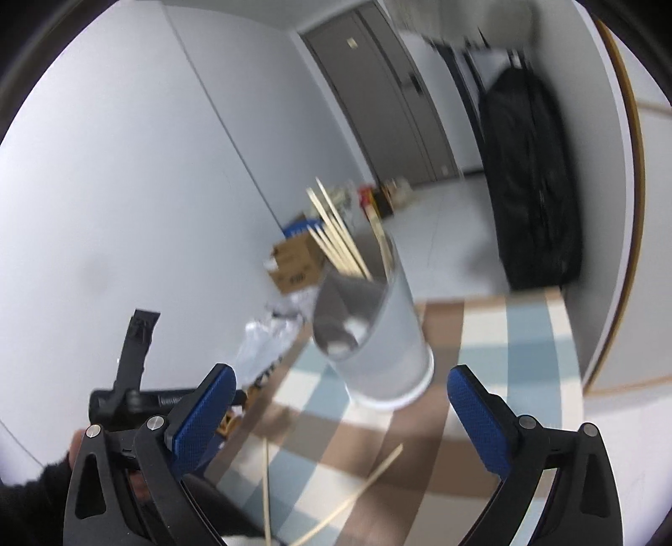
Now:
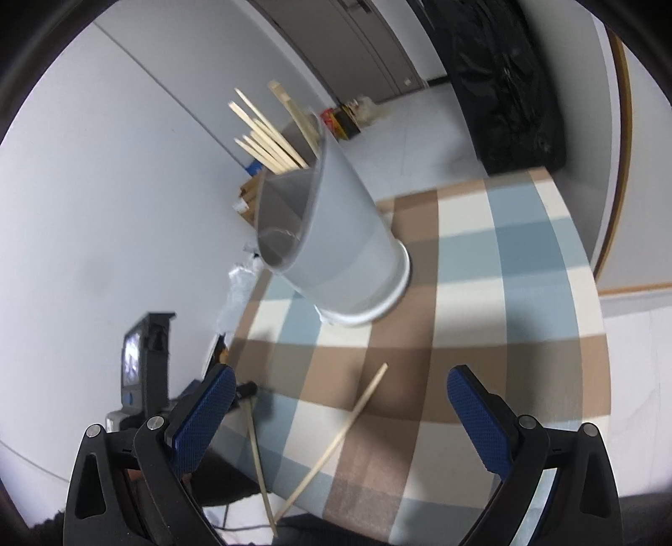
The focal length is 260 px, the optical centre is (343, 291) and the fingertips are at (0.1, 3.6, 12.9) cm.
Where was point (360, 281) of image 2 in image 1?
[394, 378]
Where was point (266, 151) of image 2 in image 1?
[335, 249]
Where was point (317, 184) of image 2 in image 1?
[383, 300]
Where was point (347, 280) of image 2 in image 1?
[384, 376]
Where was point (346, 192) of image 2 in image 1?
[403, 310]
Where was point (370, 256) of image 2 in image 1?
[407, 359]
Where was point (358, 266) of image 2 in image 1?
[397, 367]
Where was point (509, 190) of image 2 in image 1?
[525, 311]
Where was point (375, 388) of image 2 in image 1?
[390, 464]
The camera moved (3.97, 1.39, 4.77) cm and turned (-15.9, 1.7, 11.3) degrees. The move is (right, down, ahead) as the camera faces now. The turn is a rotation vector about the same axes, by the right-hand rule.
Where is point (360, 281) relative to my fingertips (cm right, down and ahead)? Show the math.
Match in image 1: (394, 378)
Lens distortion: too large to triangulate
Estimated depth: about 21.6 cm
Right of the camera = (x - centre x) * depth / focal length = (360 - 343) * 21.6 / 260 = 1.4 cm
Down from the camera = (y - centre y) * depth / focal length = (281 - 291) * 21.6 / 260 = -0.8 cm
From the fingertips = (right, down, depth) - fingertips = (1.4, -0.8, 21.6) - (0.1, 3.6, 12.9) = (1.3, -4.4, 8.7) cm
Between the fingers? no
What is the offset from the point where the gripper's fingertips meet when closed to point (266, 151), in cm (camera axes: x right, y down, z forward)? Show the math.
Match in image 1: (335, 249)
Lens distortion: too large to triangulate
Estimated depth: about 21.5 cm
Right of the camera: about -7.4 cm
Down from the camera: about -13.5 cm
From the fingertips = (right, down, depth) - fingertips = (-7.4, -13.5, 21.5) - (0.1, 3.6, 12.9) = (-7.5, -17.1, 8.6) cm
Between the fingers? no
